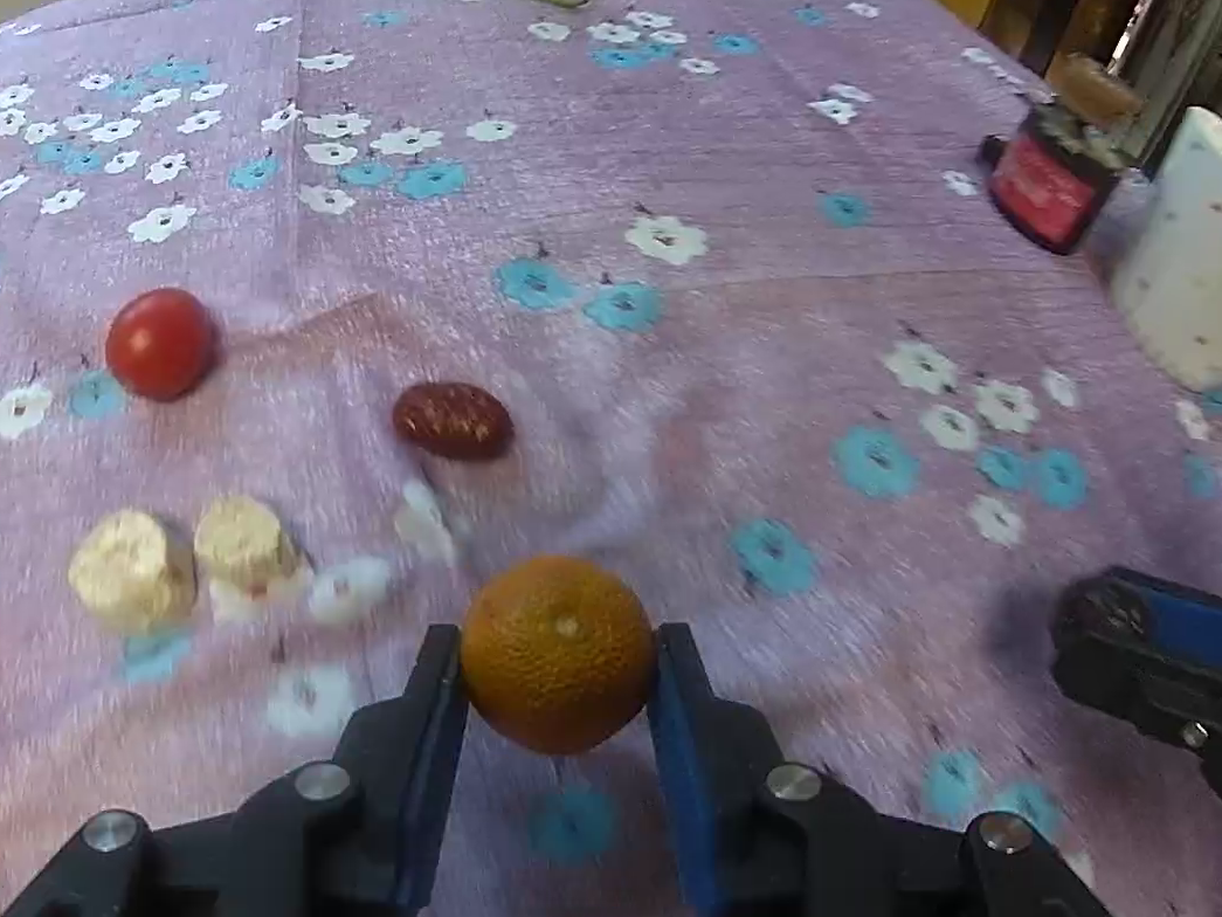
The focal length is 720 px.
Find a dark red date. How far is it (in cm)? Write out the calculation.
Position in the image: (450, 420)
Edges: (391, 421), (512, 421)
Apparent size = 512 − 391 = 121 px
True size ≈ 3.0 cm
Depth = focal length × true size / apparent size = 720 × 3.0 / 121 = 17.9 cm
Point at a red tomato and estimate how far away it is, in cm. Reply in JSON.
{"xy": [159, 344], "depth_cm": 17.2}
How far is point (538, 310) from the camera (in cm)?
21.2
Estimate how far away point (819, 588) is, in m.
0.170
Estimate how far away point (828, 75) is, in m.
0.336
